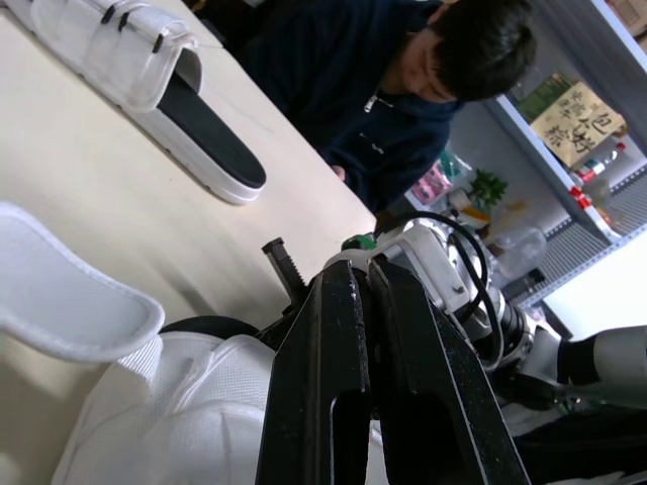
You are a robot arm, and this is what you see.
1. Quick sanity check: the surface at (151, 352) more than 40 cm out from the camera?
no
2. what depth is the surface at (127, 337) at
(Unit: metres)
0.142 m
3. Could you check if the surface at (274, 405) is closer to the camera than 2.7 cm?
no
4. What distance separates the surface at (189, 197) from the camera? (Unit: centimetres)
33.7 cm
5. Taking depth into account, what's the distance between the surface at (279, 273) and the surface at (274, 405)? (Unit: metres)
0.190 m
